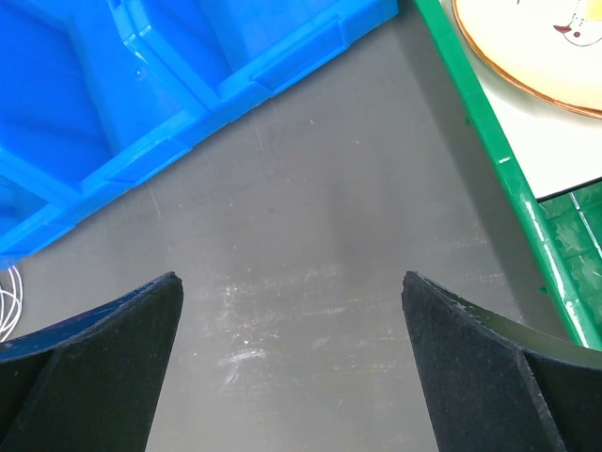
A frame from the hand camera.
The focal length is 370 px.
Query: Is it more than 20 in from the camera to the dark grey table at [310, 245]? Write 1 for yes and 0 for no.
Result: 0
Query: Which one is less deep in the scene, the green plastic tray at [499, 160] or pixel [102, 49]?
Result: The green plastic tray at [499, 160], I think.
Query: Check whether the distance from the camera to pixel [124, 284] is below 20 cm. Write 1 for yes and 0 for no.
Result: 0
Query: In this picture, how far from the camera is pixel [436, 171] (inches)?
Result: It's roughly 10.8 in from the lens.
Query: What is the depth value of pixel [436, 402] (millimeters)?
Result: 113 mm.
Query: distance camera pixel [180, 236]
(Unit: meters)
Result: The camera is 0.349 m from pixel [180, 236].
